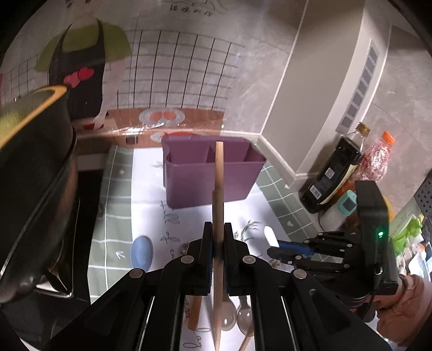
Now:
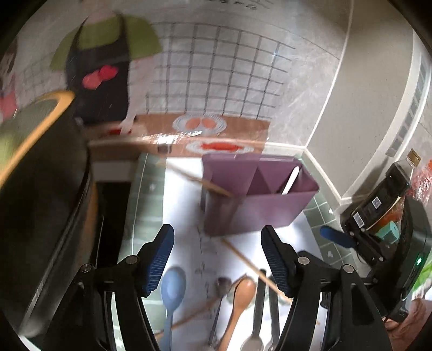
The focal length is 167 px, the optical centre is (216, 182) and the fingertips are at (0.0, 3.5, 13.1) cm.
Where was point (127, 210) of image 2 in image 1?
[101, 192]
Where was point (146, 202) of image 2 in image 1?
[117, 184]
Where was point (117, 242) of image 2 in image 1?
[93, 220]
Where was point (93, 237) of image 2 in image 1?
[71, 207]
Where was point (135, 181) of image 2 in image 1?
[107, 167]
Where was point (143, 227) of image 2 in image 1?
[115, 203]
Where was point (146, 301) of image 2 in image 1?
[118, 268]
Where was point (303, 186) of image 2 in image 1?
[253, 161]
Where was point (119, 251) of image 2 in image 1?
[94, 225]
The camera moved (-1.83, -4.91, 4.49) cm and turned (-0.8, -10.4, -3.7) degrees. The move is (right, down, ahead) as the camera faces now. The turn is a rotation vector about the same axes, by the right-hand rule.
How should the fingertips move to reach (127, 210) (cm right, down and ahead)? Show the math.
Match in image 1: (101, 192)
Lens distortion: too large to triangulate
Estimated depth ~ 26.0 cm
Right of the camera ~ -15.6 cm
Down from the camera ~ 4.9 cm
Offset = (right, down, depth) - fingertips = (-15.6, 4.9, 26.0) - (0.0, 3.5, 13.1) = (-15.6, 1.4, 12.9) cm
Is that point where the fingertips would close? no
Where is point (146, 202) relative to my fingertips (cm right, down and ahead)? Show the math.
Match in image 1: (117, 184)
Lens distortion: too large to triangulate
Estimated depth ~ 28.5 cm
Right of the camera ~ -12.9 cm
Down from the camera ~ 3.8 cm
Offset = (right, down, depth) - fingertips = (-12.9, 3.8, 28.5) - (0.0, 3.5, 13.1) = (-12.9, 0.3, 15.4) cm
Is that point where the fingertips would close? no
